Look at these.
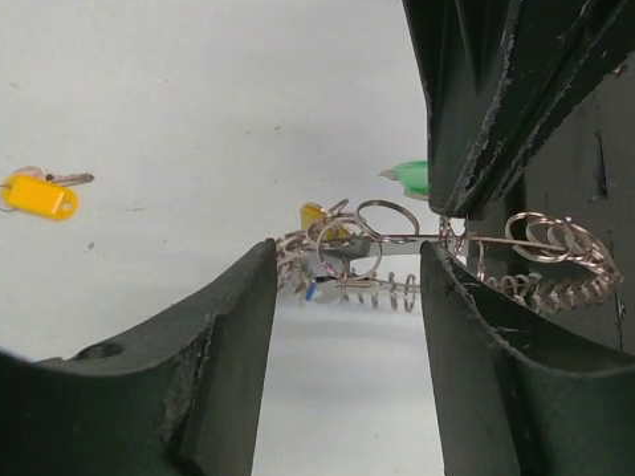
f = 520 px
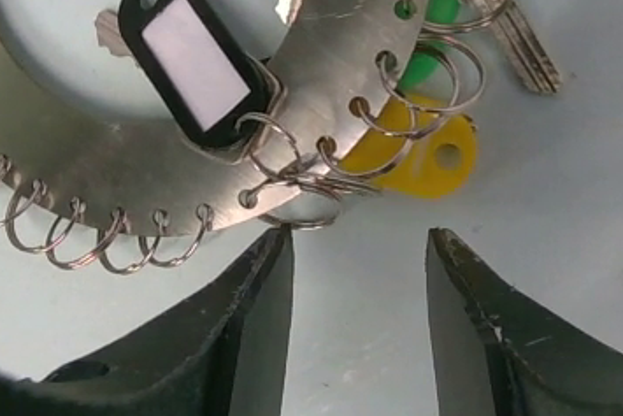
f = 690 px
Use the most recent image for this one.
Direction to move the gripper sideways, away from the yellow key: left.
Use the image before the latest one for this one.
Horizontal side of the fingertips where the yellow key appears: left
